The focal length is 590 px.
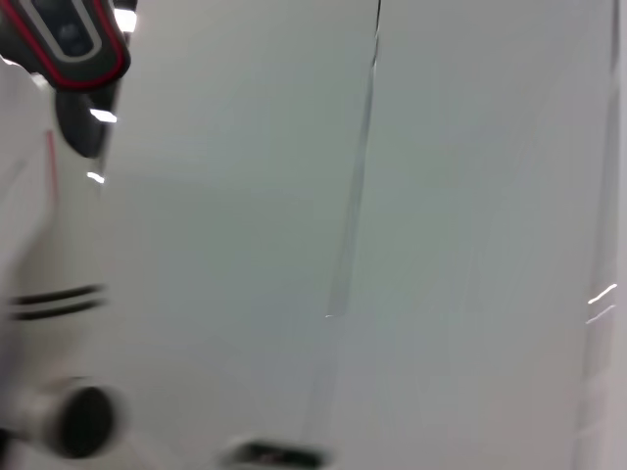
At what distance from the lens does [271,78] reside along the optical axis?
36.54 inches

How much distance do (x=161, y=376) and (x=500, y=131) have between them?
628 mm

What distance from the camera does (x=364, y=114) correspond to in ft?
3.047

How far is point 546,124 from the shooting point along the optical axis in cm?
94.8

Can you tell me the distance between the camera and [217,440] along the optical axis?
809 millimetres

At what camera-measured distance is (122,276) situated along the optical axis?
33.23 inches

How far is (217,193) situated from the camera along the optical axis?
88.2cm

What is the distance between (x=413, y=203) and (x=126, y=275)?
43.5cm

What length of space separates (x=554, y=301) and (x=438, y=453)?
11.17 inches

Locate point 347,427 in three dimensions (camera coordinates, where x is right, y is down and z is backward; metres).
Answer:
(0.038, 0.267, -0.831)

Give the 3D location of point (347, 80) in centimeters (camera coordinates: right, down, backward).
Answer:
(4.3, -24.6, -93.7)

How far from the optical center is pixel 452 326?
876 millimetres

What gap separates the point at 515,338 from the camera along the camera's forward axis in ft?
2.891

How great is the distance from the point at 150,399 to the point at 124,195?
0.292 m
